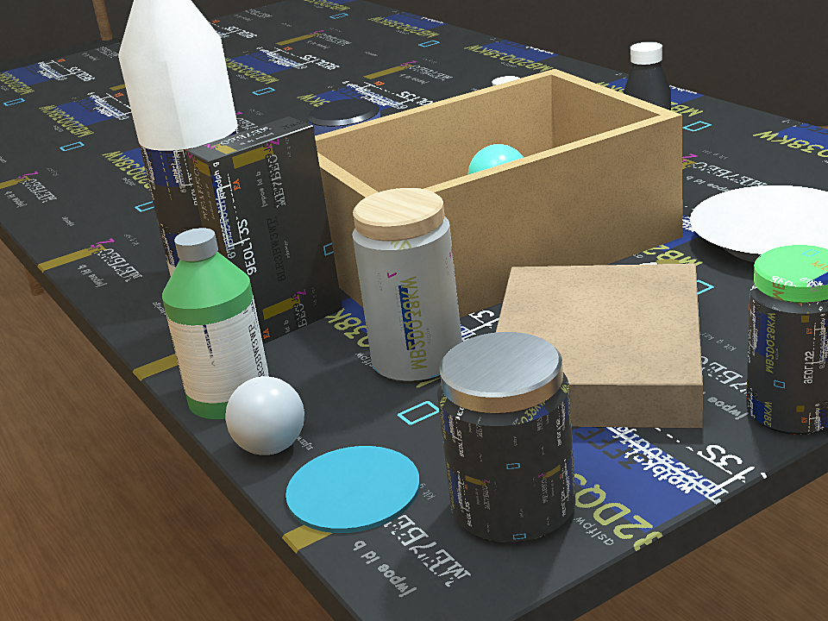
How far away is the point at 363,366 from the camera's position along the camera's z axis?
94.2cm

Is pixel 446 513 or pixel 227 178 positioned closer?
pixel 446 513

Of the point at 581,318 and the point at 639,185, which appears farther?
the point at 639,185

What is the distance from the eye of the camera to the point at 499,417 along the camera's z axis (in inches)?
26.90

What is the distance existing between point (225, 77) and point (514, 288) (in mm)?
310

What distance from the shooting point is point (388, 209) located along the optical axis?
0.87m

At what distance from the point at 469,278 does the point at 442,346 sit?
10.7cm

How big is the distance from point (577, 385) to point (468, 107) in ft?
1.37

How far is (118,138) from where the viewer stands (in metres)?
1.53

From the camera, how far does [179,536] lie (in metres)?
1.89

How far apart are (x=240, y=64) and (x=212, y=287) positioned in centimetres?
100.9

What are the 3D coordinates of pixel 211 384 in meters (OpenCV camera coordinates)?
(-0.154, 0.056, 0.882)

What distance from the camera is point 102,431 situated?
2.20 meters

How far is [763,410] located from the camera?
2.610 ft

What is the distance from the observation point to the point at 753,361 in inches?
31.12

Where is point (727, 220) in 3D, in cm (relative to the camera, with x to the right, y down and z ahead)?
(29.4, -8.4, 108.6)
